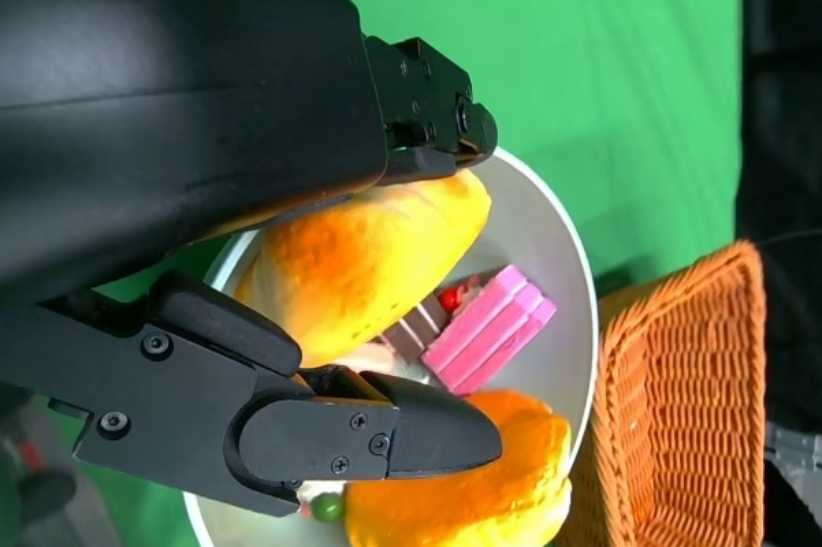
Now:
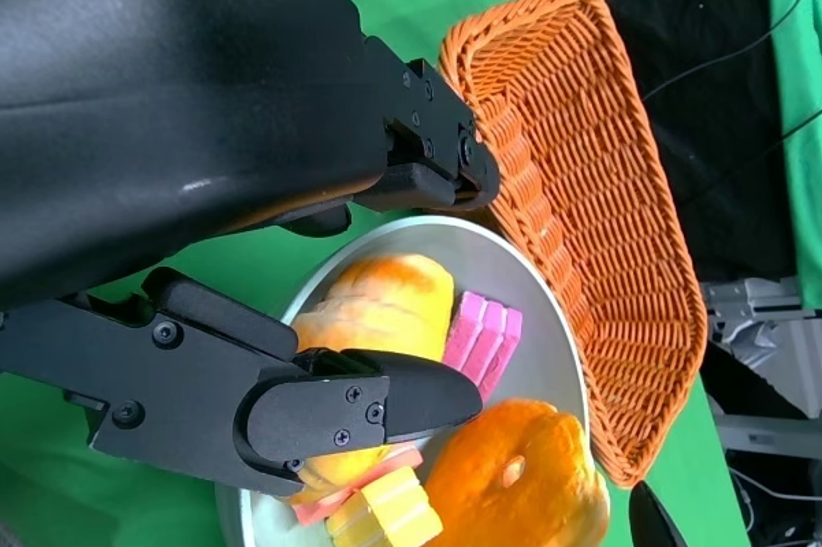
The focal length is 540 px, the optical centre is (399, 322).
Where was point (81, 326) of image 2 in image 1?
on the gripper
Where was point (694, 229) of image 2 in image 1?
[779, 369]
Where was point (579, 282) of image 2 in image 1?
[651, 468]
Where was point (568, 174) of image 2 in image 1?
[673, 380]
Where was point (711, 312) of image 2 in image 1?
[771, 451]
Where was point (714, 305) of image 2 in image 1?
[776, 447]
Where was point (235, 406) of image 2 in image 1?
on the gripper
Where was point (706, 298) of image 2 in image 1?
[770, 438]
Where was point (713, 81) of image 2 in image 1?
out of view
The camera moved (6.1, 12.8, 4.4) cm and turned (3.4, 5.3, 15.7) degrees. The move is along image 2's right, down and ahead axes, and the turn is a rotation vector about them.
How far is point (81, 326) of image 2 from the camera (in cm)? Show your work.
Match in image 1: it moves with the camera, so can't triangulate
Depth by eye ≈ 8.6 cm
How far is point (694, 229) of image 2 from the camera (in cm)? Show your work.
Match in image 1: (779, 369)
Lens distortion: small
Corrected for the turn = (779, 369) rotated by (-3.4, -5.3, -15.7) degrees = (712, 305)
Parallax in y = 305 − 229 = 76 px
Pixels from centre = 305 − 322 = -17 px
Depth = (focal length × move down − pixels from centre × move ahead) / parallax = (540 × 12.8 − (-17) × 4.4) / 76 = (6912 − (-74.8)) / 76 = 6986.8 / 76 = 91.9 cm
